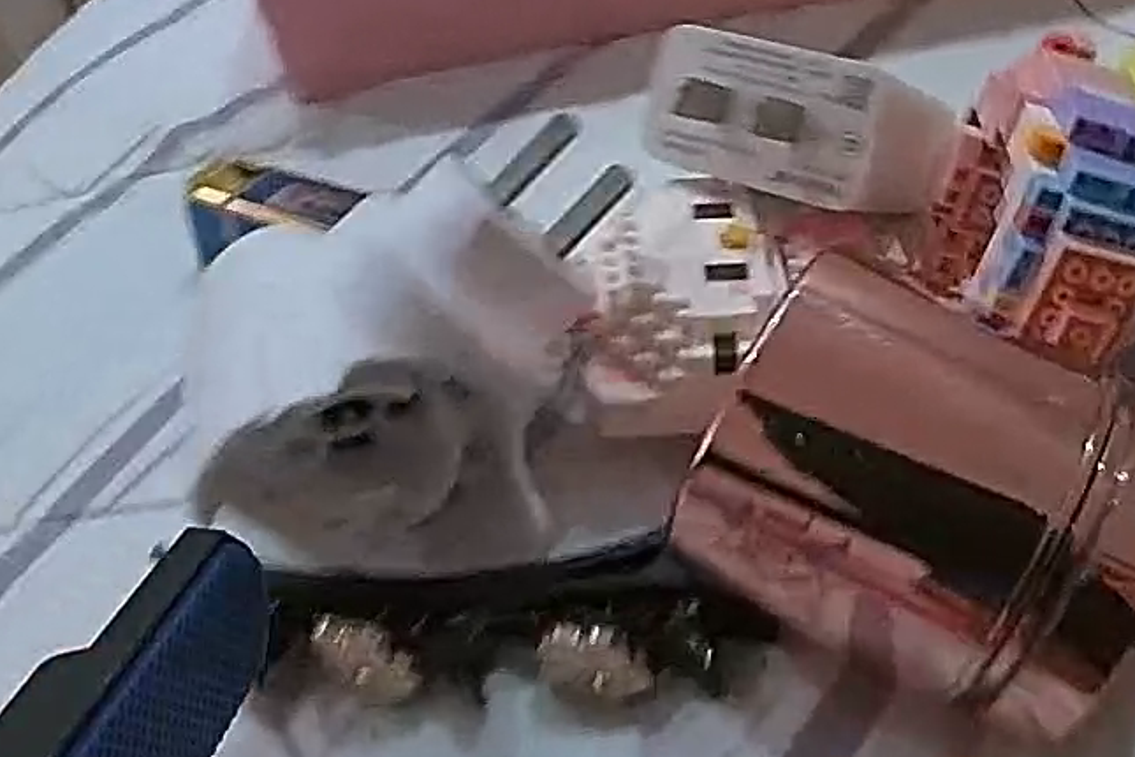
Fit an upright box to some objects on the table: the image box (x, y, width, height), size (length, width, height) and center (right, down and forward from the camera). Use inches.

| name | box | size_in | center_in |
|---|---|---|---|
| white cloth roll | [187, 227, 285, 333] | [1.4, 1.3, 1.7] | [-1.2, 0.3, 6.0] |

